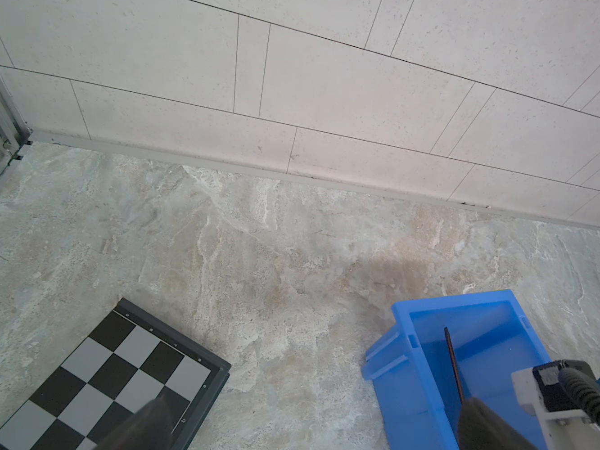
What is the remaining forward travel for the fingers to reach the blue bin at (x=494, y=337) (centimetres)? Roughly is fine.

Approx. 19 centimetres.

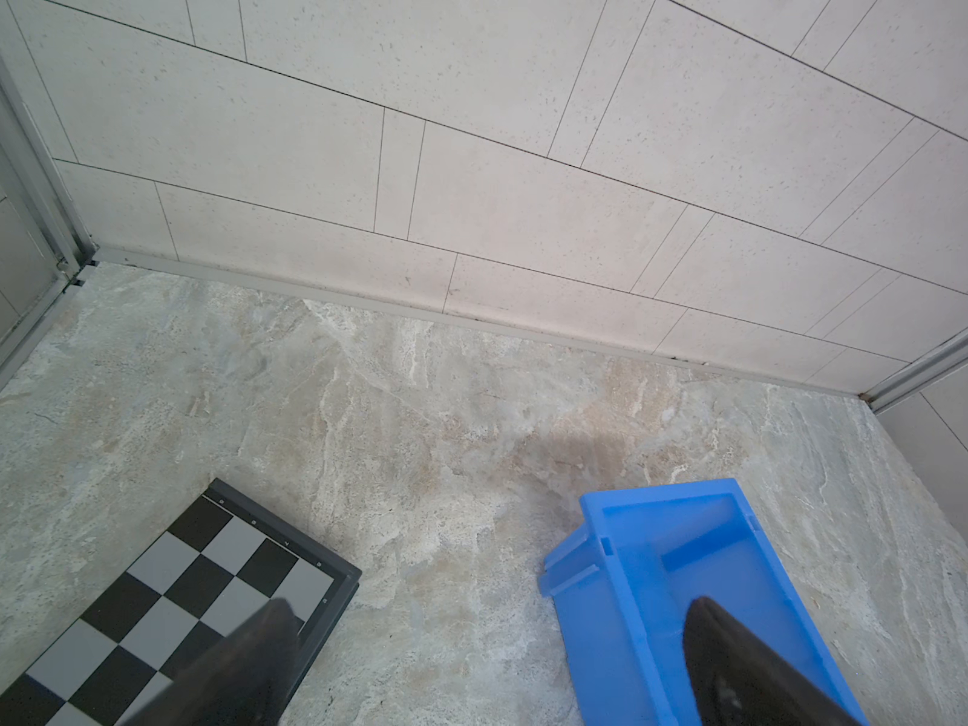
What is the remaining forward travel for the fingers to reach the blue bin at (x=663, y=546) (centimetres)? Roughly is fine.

Approx. 21 centimetres.

